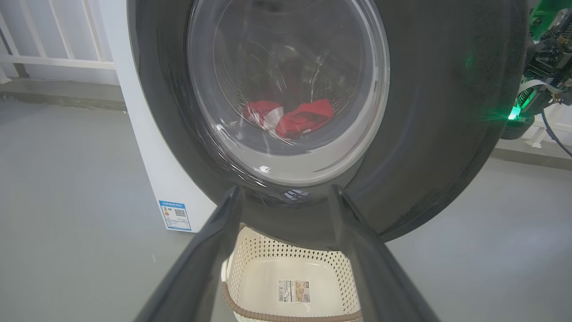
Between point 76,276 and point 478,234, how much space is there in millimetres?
1247

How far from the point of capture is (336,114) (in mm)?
445

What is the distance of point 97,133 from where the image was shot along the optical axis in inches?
41.76

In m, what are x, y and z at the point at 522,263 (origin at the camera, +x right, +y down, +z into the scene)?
(0.772, 0.298, 0.671)

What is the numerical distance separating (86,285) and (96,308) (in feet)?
0.250

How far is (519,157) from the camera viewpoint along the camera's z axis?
4.015ft

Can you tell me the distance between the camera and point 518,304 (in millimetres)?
559

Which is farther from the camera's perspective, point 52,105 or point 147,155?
point 52,105

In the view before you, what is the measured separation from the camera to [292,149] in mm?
461

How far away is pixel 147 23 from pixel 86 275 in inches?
23.63

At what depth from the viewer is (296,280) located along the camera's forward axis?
22.15 inches

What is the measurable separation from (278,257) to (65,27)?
157.7 centimetres

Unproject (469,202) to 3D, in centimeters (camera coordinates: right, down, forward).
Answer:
(77.9, 13.0, 90.6)

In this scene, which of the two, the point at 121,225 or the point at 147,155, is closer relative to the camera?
the point at 147,155

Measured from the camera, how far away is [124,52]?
34.8cm

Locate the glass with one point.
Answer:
(303, 118)

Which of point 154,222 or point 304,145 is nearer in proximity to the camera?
point 304,145

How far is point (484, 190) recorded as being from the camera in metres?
0.984
